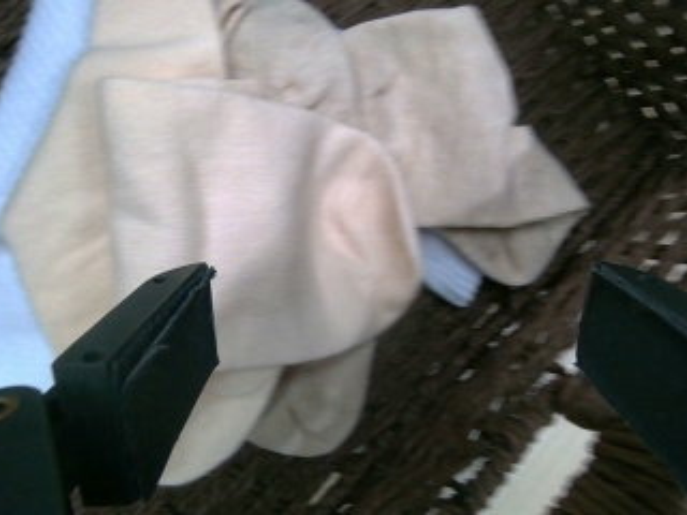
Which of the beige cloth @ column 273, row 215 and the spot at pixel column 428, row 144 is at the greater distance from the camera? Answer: spot at pixel column 428, row 144
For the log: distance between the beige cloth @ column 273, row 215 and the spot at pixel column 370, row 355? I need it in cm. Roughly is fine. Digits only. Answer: 7
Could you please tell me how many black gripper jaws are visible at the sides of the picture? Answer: Two jaws
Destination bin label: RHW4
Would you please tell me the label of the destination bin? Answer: The destination bin label is RHW4.
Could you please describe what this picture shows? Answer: Crumpled beige fabric and some pale blue fabric lie on a dark brown woven surface with light flecks, with black gripper jaws at the left and right edges.
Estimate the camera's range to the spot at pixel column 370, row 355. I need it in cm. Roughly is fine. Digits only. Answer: 18
